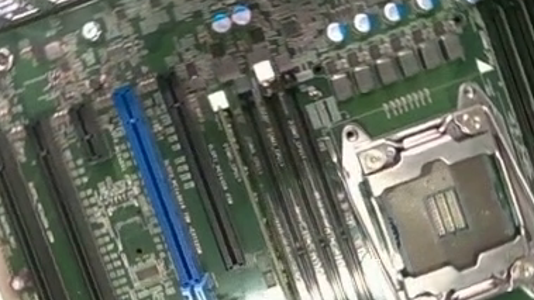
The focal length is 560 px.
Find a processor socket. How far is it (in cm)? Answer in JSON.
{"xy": [451, 213], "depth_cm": 24.7}
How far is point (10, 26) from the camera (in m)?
0.243
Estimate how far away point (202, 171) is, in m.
0.244
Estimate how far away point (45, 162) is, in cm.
23.9
